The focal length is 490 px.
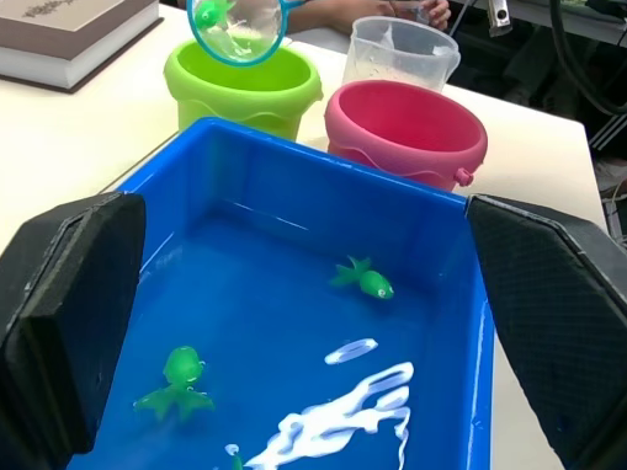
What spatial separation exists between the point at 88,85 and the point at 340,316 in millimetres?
381

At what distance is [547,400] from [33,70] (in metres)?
0.531

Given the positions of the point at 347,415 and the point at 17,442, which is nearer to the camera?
the point at 17,442

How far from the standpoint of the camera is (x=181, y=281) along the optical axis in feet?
0.934

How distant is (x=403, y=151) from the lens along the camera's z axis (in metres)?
0.294

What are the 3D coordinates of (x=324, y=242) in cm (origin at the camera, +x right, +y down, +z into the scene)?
(0.7, 0.5, 31.6)

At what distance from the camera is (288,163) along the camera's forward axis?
0.965ft

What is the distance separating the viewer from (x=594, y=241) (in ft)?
0.231

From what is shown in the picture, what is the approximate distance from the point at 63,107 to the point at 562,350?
0.486m

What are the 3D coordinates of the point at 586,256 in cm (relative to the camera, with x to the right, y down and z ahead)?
(3.7, 0.3, 6.7)

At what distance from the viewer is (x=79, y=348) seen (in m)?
0.062

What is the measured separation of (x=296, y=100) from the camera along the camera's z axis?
0.324 metres

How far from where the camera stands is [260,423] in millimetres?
219

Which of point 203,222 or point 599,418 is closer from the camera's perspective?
point 599,418

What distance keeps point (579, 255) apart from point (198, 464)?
18.3 cm

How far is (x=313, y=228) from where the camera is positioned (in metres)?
0.313

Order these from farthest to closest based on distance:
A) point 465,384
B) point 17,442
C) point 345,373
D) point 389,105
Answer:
point 389,105 → point 345,373 → point 465,384 → point 17,442

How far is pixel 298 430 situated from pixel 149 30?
58.3 centimetres

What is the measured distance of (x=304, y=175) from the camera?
29.6 centimetres

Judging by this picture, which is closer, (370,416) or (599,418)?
(599,418)

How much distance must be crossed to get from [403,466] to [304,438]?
1.76 inches

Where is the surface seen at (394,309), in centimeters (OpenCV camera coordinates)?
(4.8, 4.5, 29.6)

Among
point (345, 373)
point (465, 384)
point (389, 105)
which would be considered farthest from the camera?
point (389, 105)
